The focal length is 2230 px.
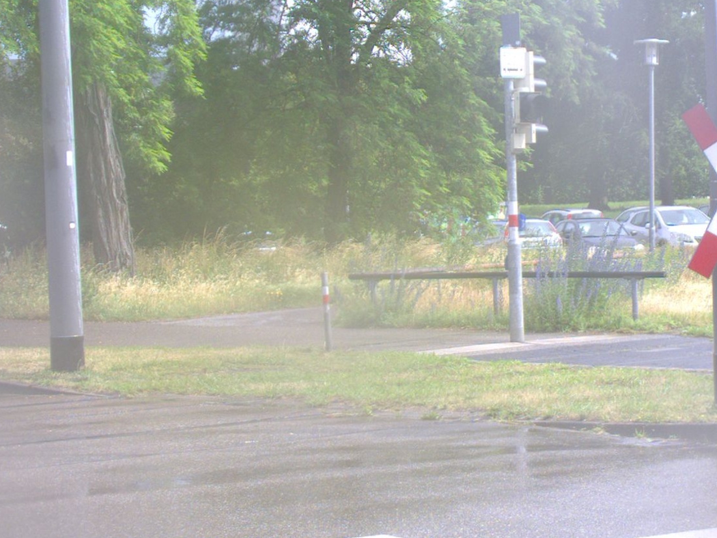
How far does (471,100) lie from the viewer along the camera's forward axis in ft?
146

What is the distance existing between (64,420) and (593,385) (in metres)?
4.66

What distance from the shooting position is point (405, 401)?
18.6 metres

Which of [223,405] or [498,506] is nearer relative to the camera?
[498,506]

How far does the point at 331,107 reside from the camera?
136 feet

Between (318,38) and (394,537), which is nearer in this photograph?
(394,537)

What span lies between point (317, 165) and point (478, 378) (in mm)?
23604

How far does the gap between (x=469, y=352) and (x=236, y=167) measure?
22.2 m

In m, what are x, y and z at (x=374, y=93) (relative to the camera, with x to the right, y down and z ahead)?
(0.32, -3.43, 43.92)

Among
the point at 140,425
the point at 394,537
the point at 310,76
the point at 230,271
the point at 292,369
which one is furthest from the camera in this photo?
the point at 310,76

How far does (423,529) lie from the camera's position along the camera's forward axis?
11.1 m

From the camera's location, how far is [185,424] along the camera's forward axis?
17350 mm

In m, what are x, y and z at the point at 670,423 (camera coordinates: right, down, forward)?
(2.19, 1.08, 15.62)

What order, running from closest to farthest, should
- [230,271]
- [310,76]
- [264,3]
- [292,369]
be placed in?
1. [292,369]
2. [230,271]
3. [264,3]
4. [310,76]

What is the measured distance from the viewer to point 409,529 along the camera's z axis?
10.9m

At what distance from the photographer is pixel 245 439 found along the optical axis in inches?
624

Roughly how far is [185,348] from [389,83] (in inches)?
649

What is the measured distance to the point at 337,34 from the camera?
4681 centimetres

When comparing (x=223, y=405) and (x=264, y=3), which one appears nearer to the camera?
(x=223, y=405)

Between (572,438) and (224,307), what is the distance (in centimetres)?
1786

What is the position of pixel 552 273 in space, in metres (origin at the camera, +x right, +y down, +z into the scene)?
(2.53, 0.07, 29.07)

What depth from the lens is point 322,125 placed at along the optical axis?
4361cm

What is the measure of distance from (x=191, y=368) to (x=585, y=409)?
7.20 m
